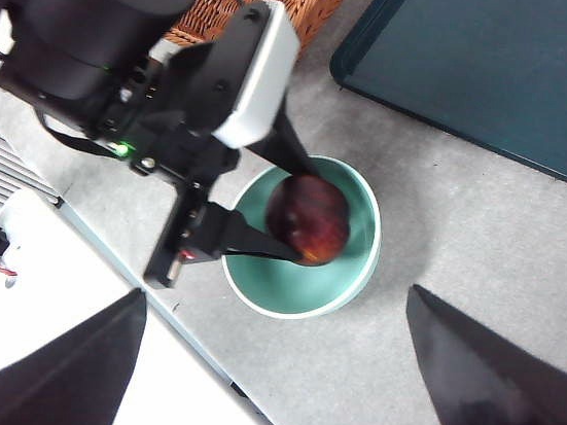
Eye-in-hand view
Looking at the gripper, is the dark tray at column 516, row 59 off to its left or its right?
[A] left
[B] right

[B] right

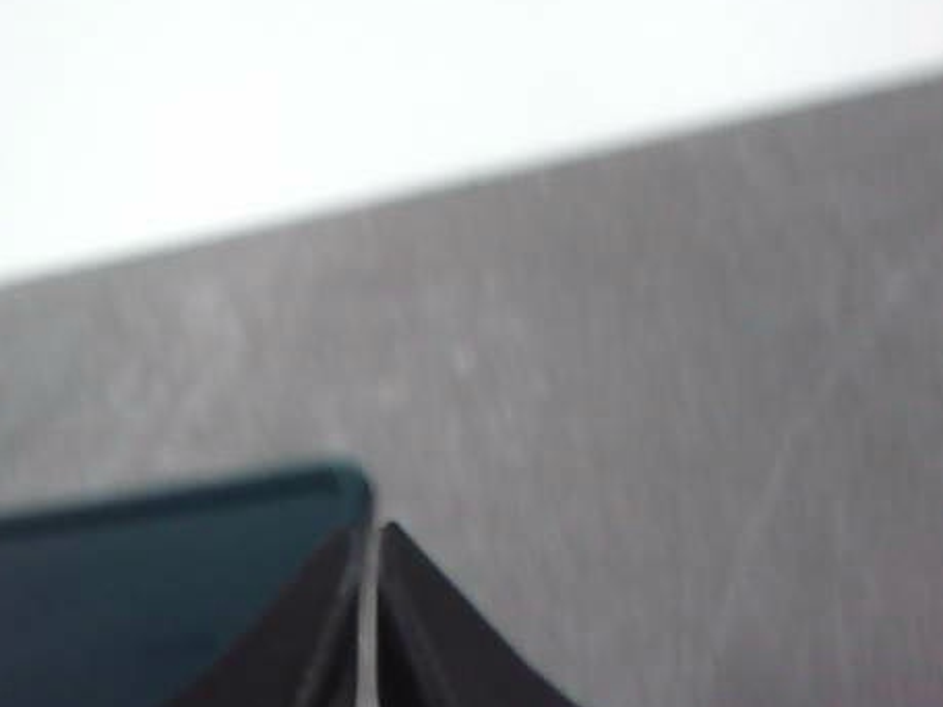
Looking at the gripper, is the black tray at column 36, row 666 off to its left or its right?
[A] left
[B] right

[A] left

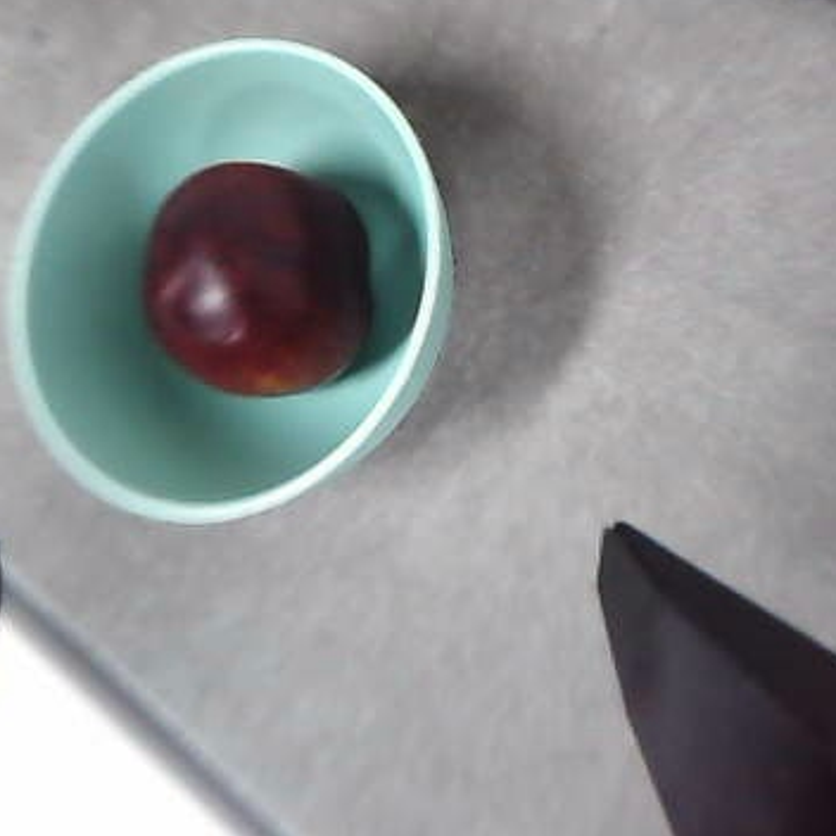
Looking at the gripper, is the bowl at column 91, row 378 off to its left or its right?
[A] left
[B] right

[A] left

